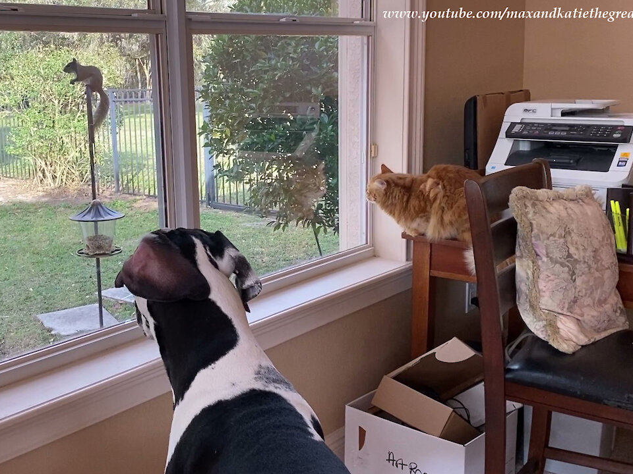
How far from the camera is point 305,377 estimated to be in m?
2.06

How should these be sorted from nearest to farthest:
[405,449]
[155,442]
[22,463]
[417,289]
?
1. [22,463]
2. [155,442]
3. [405,449]
4. [417,289]

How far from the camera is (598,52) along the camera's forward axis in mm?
3009

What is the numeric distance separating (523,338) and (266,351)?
688mm

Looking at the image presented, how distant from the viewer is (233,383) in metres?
1.14

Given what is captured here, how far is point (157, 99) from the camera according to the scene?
5.56 feet

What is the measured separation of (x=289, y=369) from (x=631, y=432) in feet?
4.77

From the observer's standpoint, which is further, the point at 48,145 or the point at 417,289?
the point at 417,289

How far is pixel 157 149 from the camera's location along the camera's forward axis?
1.72m

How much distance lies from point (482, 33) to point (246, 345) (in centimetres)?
201

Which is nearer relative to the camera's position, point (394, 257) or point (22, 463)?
point (22, 463)

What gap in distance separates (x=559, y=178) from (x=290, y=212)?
0.87m

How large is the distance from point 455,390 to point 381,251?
0.58 m

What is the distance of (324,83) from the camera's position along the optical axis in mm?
2227

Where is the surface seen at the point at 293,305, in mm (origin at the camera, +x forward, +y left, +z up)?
(1958, 66, -193)

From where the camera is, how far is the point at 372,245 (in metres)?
2.51

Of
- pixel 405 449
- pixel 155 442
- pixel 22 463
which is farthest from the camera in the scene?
pixel 405 449

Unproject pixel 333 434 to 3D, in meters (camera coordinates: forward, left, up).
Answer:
(2.20, -0.05, -0.62)

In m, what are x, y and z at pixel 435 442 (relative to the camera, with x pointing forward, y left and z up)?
(1.84, -0.31, -0.54)

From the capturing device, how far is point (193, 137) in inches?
69.7

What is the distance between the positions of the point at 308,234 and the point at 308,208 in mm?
85

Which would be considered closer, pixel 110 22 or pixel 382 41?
pixel 110 22

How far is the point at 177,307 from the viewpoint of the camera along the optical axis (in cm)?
117
